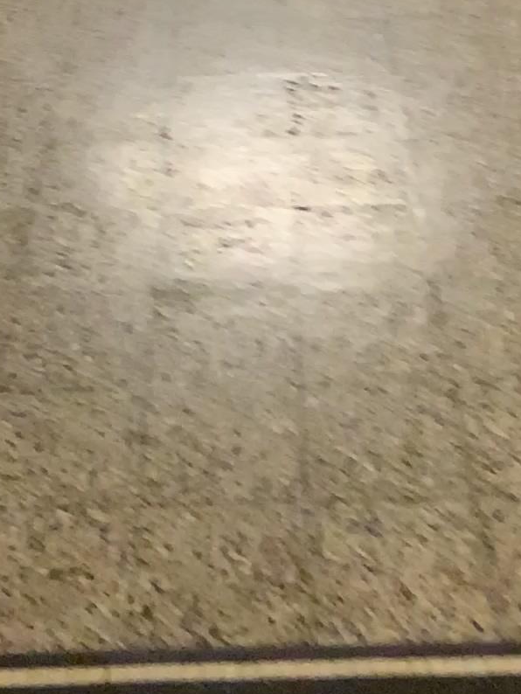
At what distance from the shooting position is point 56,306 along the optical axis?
1959mm

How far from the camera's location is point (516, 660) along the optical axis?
1524mm

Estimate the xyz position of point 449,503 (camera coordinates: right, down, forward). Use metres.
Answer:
(0.23, 0.18, 1.69)

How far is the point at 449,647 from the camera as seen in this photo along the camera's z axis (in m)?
1.54

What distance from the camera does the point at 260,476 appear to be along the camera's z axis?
1.72 meters

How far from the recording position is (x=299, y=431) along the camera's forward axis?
1778 millimetres

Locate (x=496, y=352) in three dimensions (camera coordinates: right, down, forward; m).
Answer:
(0.32, 0.01, 1.88)

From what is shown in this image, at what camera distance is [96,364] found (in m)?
1.87

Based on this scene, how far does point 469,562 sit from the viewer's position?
1.62 metres

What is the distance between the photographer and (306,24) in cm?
257

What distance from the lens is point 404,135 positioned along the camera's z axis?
2272 mm
